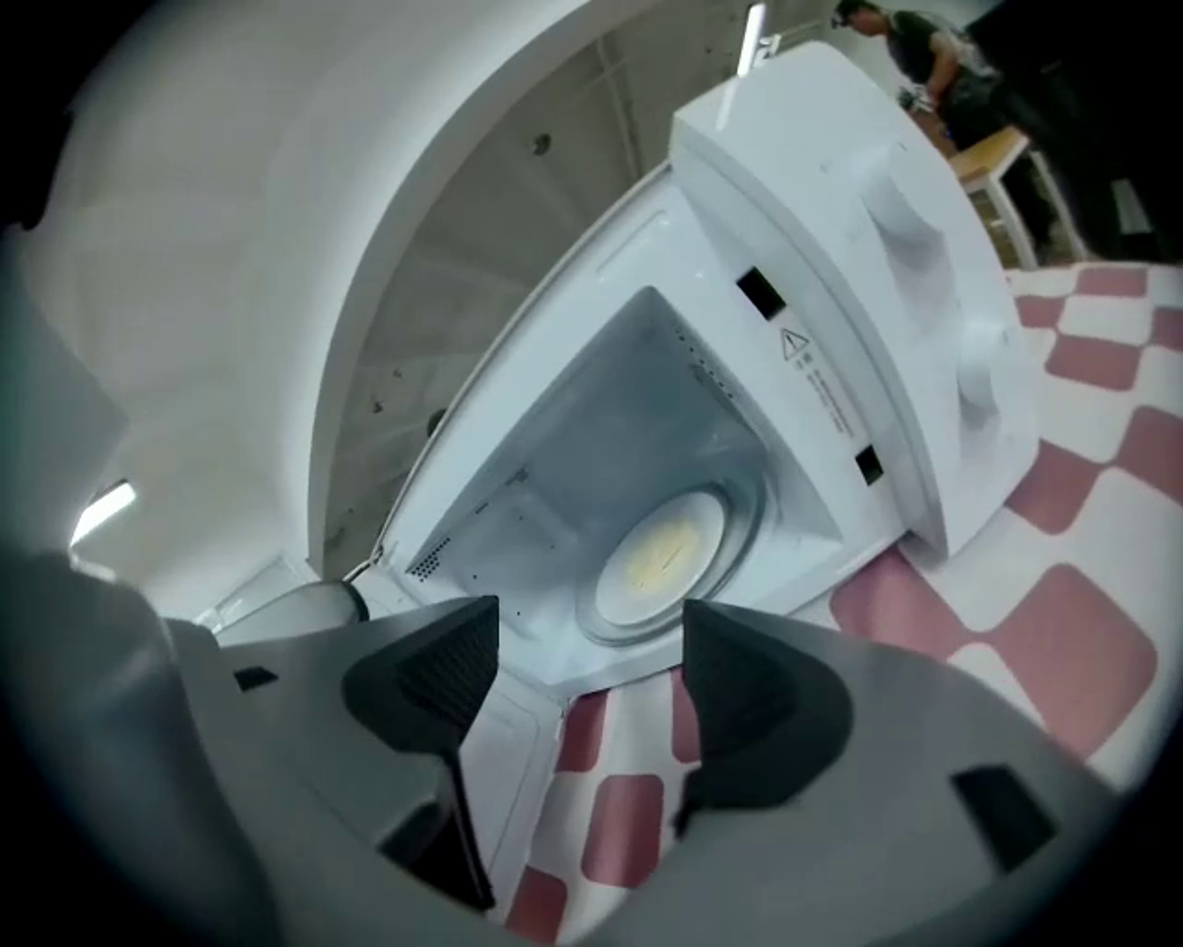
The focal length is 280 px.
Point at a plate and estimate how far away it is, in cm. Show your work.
Position in the image: (660, 546)
Edge pixels: (603, 618), (720, 501)
Apparent size = √((720 - 603)² + (618 - 501)²) = 165 px
Actual size ≈ 16.0 cm
Distance from the camera = focal length × actual size / apparent size = 280 × 16.0 / 165 = 27.2 cm
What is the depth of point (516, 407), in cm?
13.7
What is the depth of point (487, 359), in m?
0.129
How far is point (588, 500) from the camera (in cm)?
44.8
